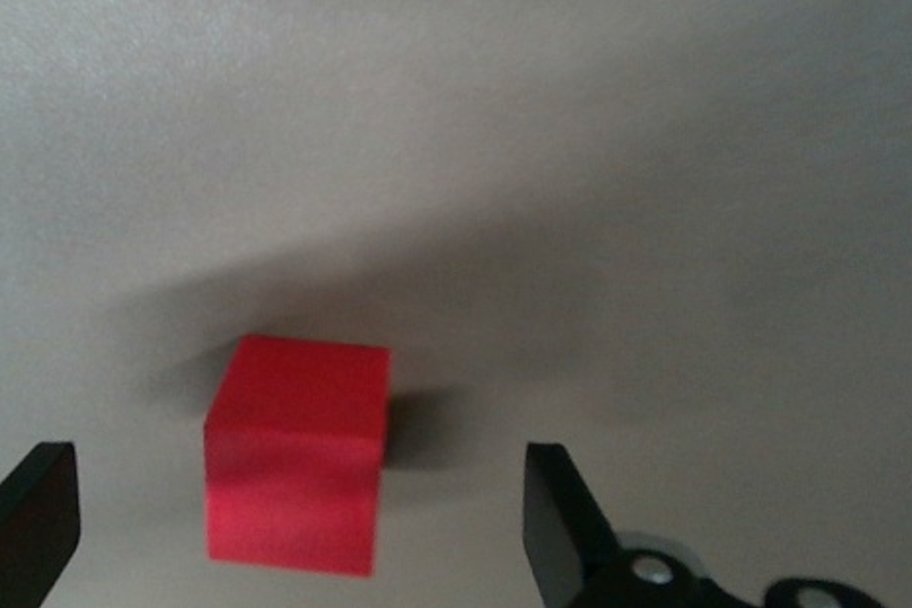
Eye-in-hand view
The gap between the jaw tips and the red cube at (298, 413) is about 26 millimetres.
